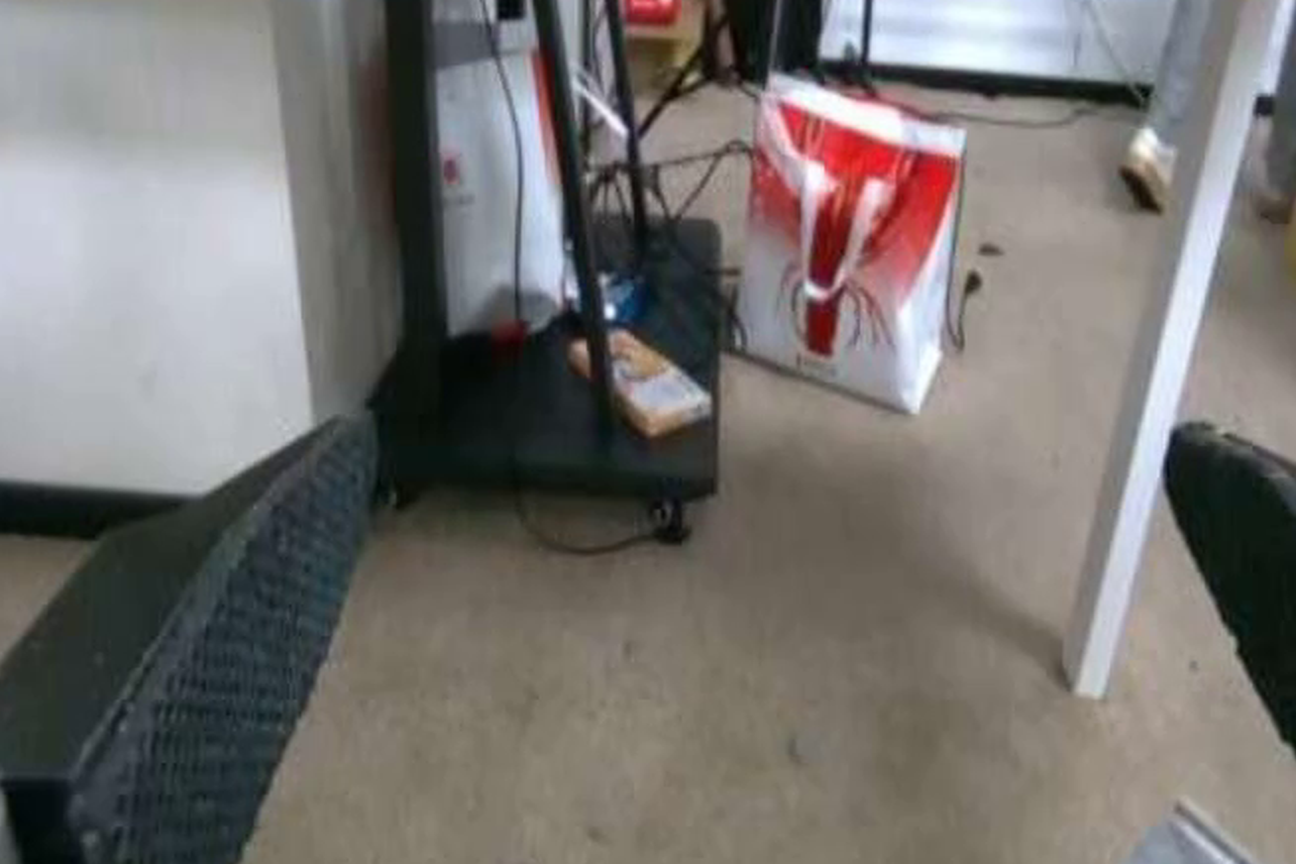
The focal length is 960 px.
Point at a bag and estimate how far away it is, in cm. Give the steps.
Pixel: (857, 177)
Endpoints: (747, 233), (952, 256)
Size in the image = √((952 − 747)² + (256 − 233)²) = 206 px
Real size ≈ 28.9 cm
Depth = focal length × real size ÷ size in the image = 960 × 28.9 ÷ 206 = 134.7 cm
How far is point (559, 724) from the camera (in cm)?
89.0
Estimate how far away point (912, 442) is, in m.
1.31
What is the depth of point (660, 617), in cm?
100.9
